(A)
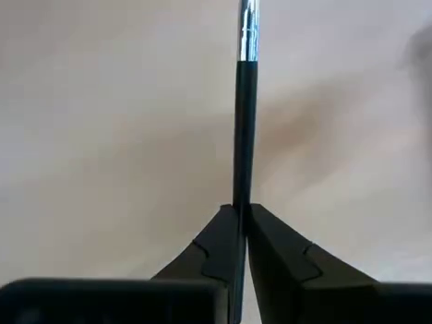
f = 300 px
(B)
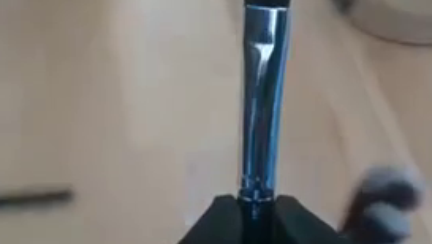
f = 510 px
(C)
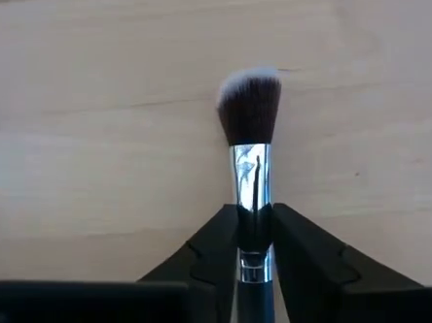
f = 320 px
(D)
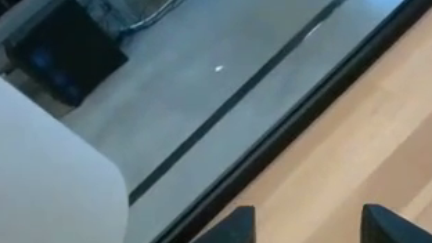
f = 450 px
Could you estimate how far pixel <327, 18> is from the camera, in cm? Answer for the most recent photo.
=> 225.3 cm
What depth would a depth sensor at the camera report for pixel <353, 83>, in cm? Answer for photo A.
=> 14.1 cm
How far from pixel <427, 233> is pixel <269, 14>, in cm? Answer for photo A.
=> 13.4 cm
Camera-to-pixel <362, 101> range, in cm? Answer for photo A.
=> 14.3 cm
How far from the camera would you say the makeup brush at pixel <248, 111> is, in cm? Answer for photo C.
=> 9.8 cm
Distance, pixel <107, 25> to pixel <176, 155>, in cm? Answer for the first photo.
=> 6.2 cm
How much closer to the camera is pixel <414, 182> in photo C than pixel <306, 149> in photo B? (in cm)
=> 26.8 cm
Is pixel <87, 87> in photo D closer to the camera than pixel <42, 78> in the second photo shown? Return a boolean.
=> false
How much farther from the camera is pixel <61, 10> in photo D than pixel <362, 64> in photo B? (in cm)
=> 246.5 cm
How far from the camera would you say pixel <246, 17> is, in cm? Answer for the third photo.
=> 11.4 cm
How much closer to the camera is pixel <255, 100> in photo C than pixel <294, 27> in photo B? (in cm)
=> 34.4 cm
